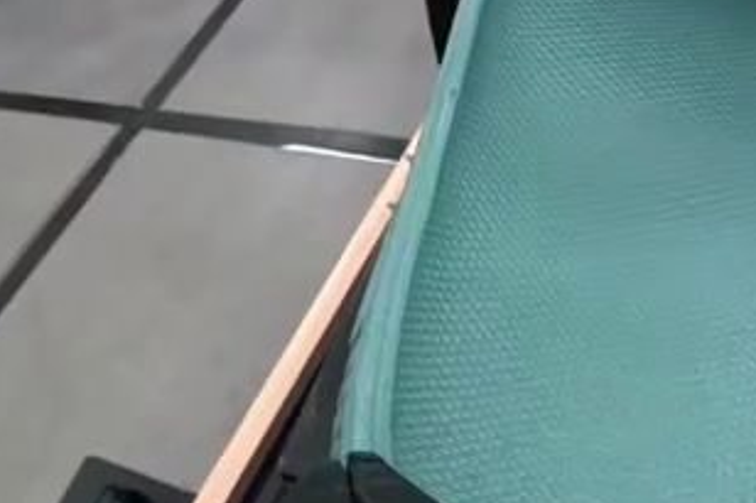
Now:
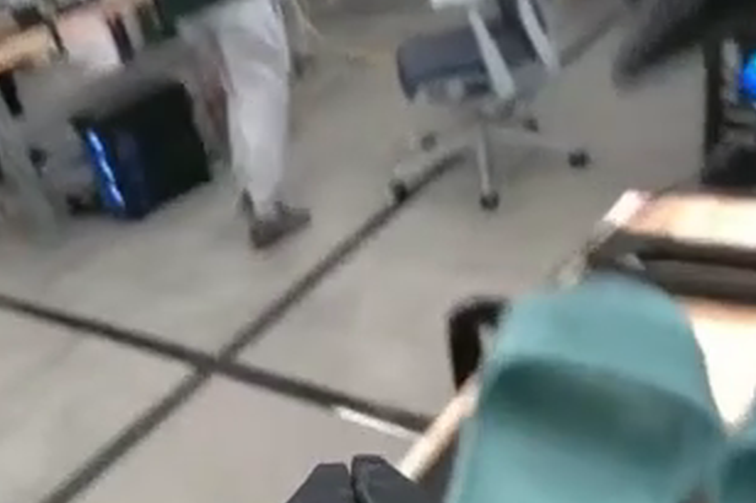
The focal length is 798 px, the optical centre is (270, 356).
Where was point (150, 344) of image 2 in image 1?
[65, 108]
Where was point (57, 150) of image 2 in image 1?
out of view
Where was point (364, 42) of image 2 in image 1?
out of view
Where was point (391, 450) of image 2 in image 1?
[353, 179]
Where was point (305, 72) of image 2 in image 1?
out of view
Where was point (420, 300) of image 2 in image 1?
out of view
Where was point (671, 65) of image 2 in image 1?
out of view
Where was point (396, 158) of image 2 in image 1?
out of view
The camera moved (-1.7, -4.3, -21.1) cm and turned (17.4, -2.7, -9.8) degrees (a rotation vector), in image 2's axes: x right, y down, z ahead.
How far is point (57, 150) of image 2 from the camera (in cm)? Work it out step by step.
Same point in image 1: out of view, so can't triangulate
Depth ≈ 365.3 cm
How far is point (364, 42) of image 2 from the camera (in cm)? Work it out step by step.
Same point in image 1: out of view, so can't triangulate
Depth ≈ 499.4 cm
